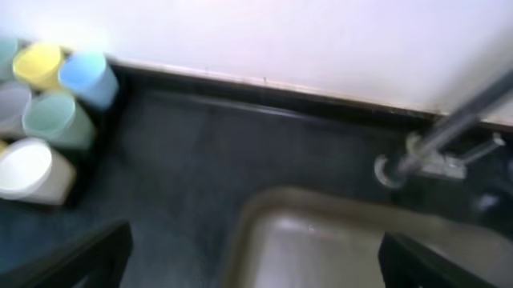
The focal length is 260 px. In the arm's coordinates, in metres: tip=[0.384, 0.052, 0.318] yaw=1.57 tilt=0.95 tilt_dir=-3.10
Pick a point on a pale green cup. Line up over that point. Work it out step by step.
Pale green cup: at (58, 122)
Spot straight below the gripper: (267, 264)
Gap right in the picture ≈ -0.327 m
Gap up in the picture ≈ 0.192 m
Picture right, in the arm's axes = (cos(yaw), sin(yaw)) = (cos(1.57), sin(1.57)) = (0.001, 1.000)
Picture up, in the arm's axes = (-sin(yaw), cos(yaw)) = (-1.000, 0.001)
Move = gap right · picture right + gap up · picture up = -0.327 · (0.001, 1.000) + 0.192 · (-1.000, 0.001) = (-0.192, -0.327) m
Target = tip + move = (0.384, 0.052) + (-0.192, -0.327) = (0.192, -0.275) m
Distance to move = √((-0.192)² + (-0.327)²) = 0.379 m
Lined up already (within 0.02 m)? 0.379 ≥ 0.02, so no
